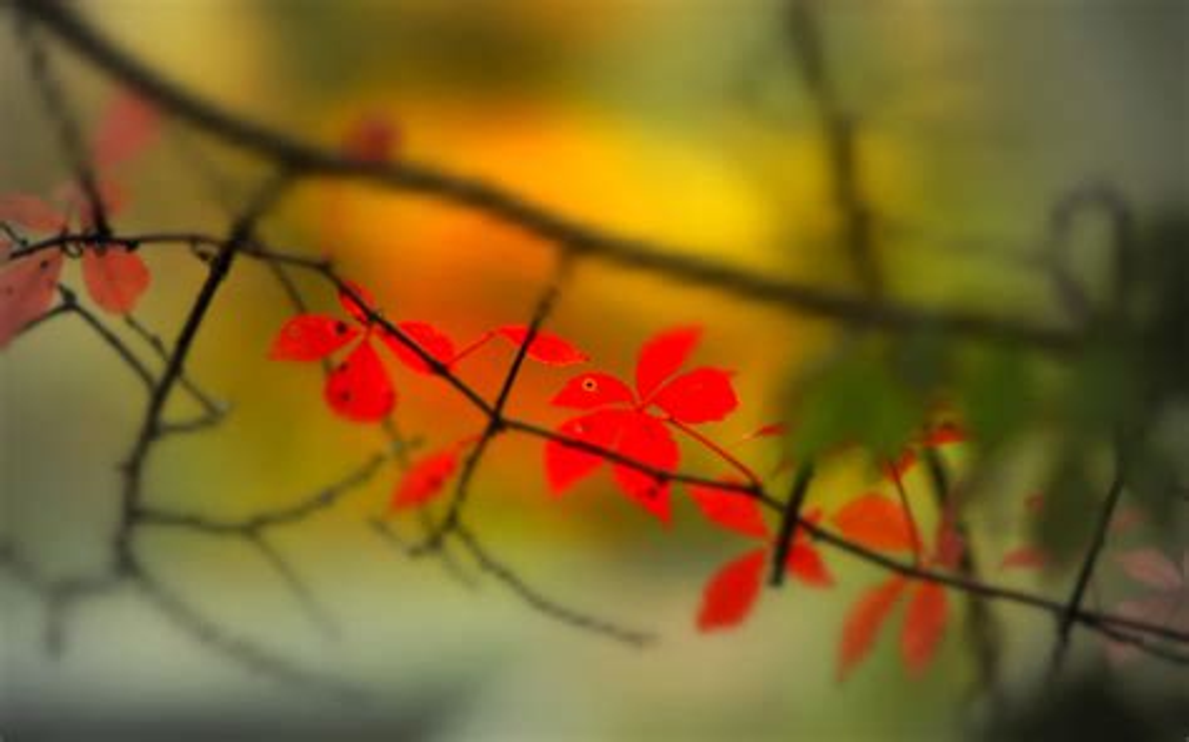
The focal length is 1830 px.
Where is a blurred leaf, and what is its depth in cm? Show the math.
Position in the image: (856, 409)
Endpoints: (791, 417), (916, 402)
Size in the image = sqrt((916 - 791)**2 + (417 - 402)**2) = 126 px
True size ~ 4.1 cm
Depth = focal length * true size / size in the image = 1830 * 4.1 / 126 = 59.5 cm
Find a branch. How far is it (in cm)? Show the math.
Position in the image: (1089, 562)
Endpoints: (1052, 675), (1122, 444)
Size in the image = sqrt((1122 - 1052)**2 + (675 - 444)**2) = 241 px
True size ~ 8.5 cm
Depth = focal length * true size / size in the image = 1830 * 8.5 / 241 = 64.5 cm
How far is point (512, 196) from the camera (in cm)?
65.7
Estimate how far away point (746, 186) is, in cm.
65.1
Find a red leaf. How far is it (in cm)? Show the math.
Position in the image: (645, 452)
Endpoints: (635, 412), (658, 517)
Size in the image = sqrt((658 - 635)**2 + (517 - 412)**2) = 107 px
True size ~ 3.8 cm
Depth = focal length * true size / size in the image = 1830 * 3.8 / 107 = 65.0 cm
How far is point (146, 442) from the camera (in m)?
0.670
